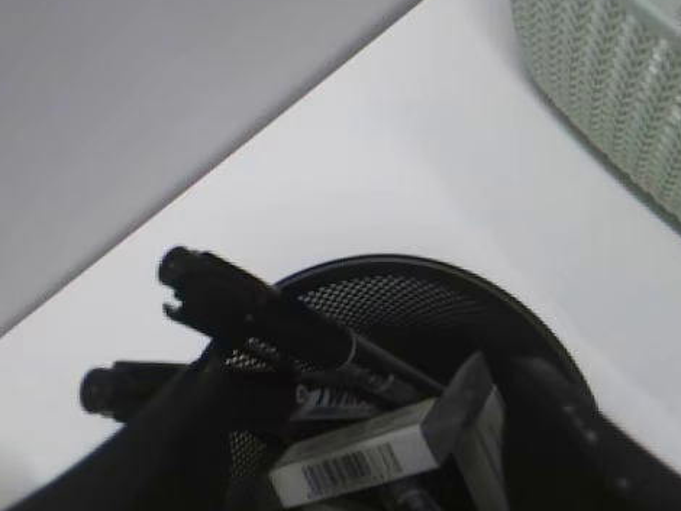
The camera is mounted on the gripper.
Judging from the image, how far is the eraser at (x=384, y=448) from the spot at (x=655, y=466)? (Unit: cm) 6.3
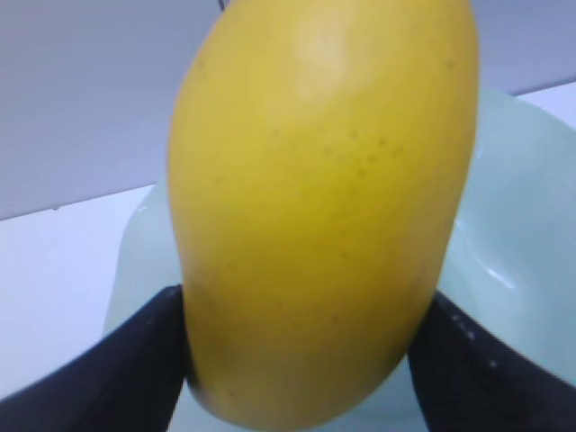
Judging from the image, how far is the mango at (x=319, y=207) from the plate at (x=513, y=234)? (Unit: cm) 17.0
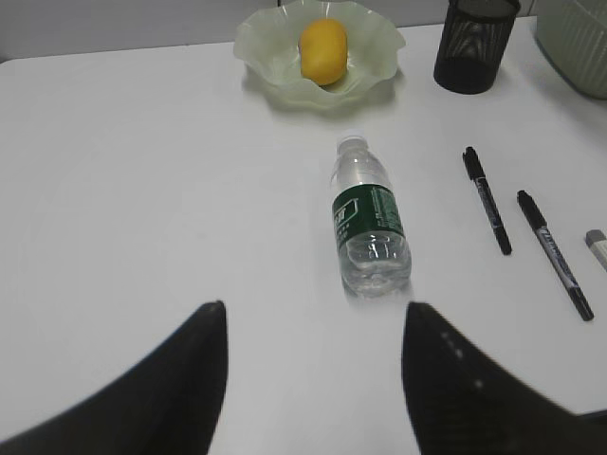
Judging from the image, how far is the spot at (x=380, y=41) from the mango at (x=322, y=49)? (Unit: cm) 8.7
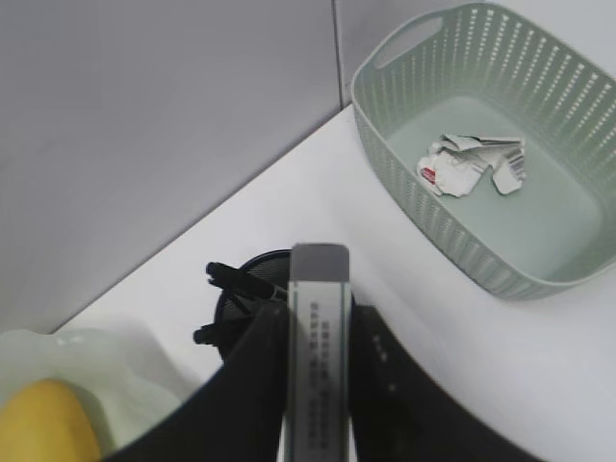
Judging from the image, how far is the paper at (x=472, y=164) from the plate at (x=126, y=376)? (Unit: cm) 30.7
